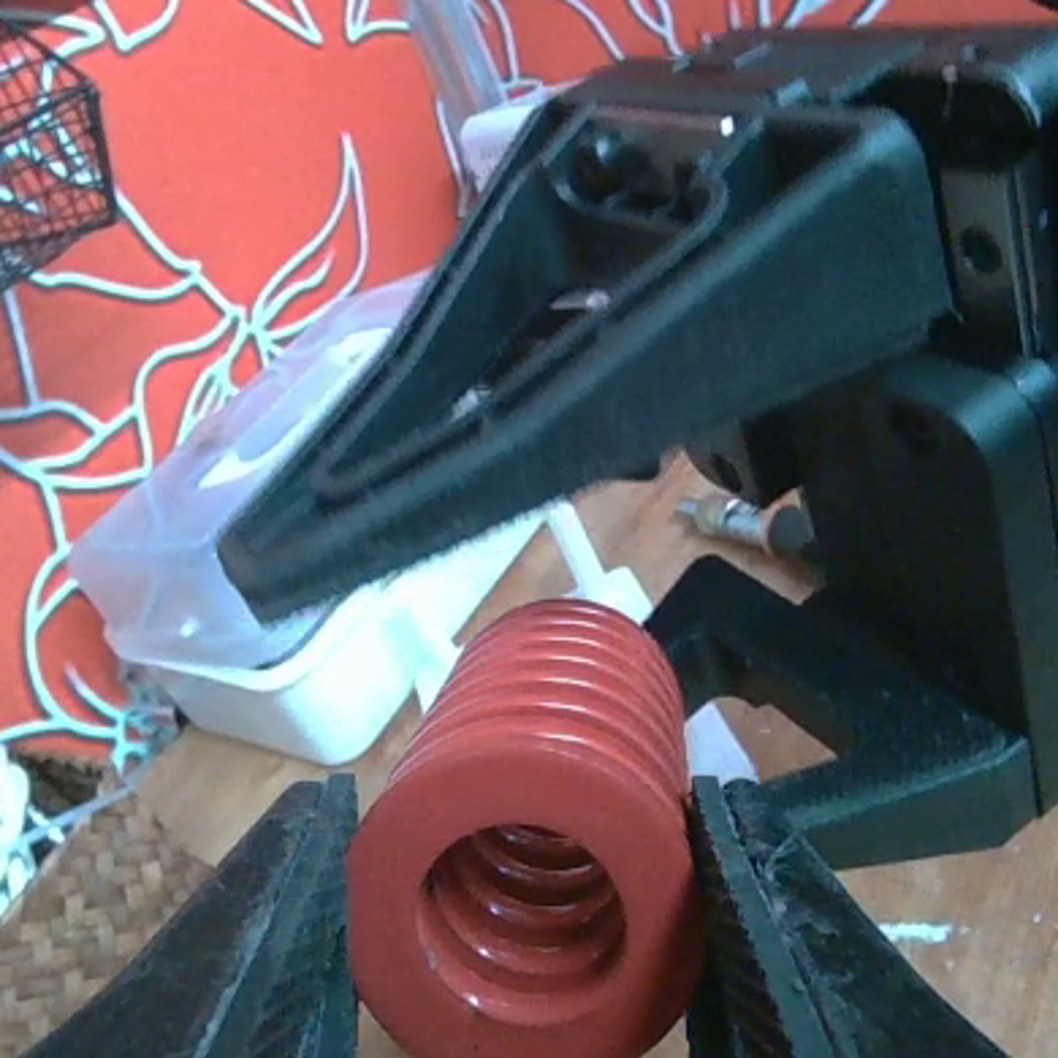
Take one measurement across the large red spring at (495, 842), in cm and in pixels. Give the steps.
True span: about 2.5 cm
Endpoints: (354, 842), (687, 842)
Span in the image = 687 - 354 = 333 px
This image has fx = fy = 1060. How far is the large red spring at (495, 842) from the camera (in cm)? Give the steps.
Distance = focal length * true span / span in the image = 1060 * 2.5 / 333 = 8.0 cm
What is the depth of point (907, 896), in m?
0.35
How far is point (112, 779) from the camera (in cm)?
42.0
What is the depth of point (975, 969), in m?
0.32
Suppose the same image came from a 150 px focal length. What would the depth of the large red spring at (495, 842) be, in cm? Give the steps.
Distance = focal length * true span / span in the image = 150 * 2.5 / 333 = 1.1 cm
